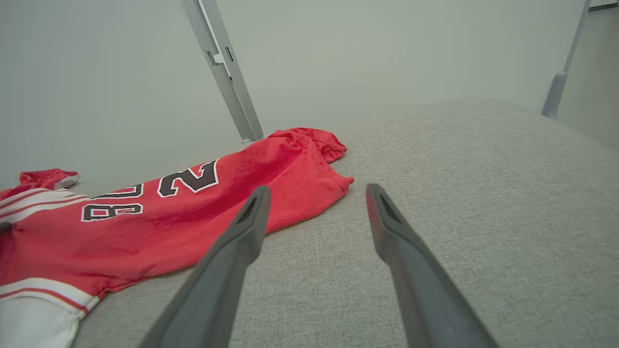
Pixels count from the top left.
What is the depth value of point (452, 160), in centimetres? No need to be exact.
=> 28
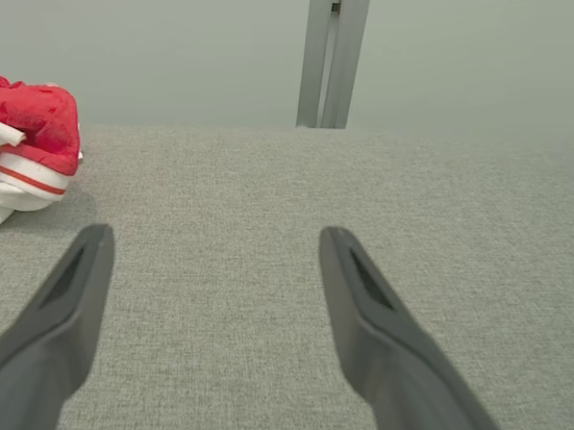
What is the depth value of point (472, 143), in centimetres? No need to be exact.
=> 48
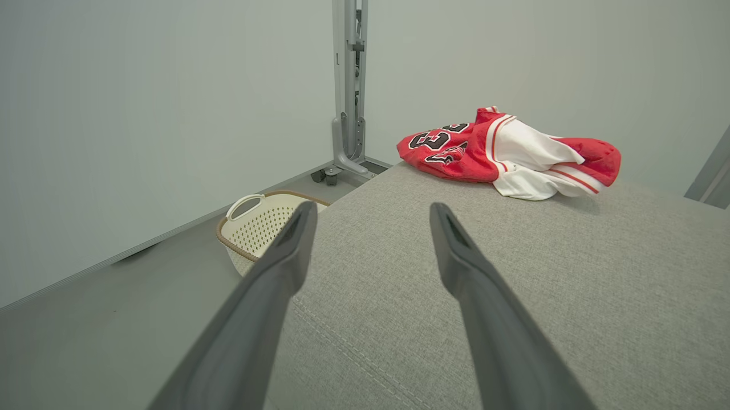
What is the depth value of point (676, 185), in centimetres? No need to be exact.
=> 61
